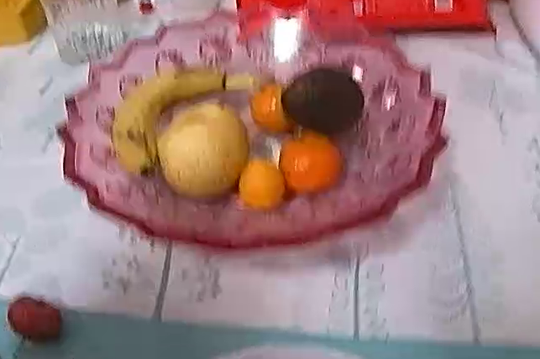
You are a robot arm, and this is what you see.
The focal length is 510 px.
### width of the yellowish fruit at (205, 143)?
approximately 6.2 cm

